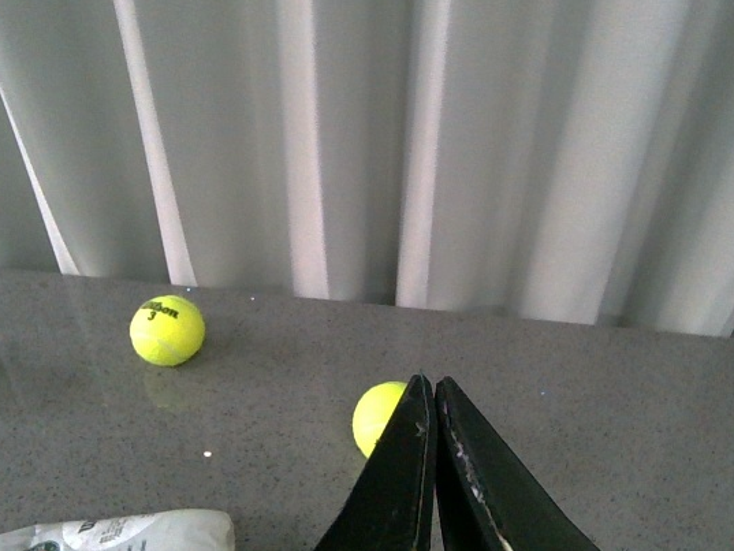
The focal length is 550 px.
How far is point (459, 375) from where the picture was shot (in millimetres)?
551

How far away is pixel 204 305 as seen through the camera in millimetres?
639

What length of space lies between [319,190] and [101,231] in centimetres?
28.6

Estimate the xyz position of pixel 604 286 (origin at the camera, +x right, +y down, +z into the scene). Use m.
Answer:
(0.270, 0.012, 0.611)

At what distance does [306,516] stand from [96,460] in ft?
0.606

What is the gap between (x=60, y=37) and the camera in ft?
1.732

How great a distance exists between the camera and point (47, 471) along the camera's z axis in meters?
0.442

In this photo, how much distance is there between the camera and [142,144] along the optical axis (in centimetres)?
58.7

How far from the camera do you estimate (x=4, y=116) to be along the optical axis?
1.910 ft

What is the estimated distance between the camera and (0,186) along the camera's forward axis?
639 mm

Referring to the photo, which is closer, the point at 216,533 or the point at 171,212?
the point at 216,533

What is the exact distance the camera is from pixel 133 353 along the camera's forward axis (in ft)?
1.856

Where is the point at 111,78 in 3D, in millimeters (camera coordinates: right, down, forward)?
(-263, -202, 558)

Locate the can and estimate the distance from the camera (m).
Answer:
(103, 548), 0.326 m

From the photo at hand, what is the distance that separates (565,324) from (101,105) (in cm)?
56.7

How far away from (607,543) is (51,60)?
65.2 cm

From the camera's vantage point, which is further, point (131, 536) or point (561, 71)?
point (561, 71)

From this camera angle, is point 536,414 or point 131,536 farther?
point 536,414
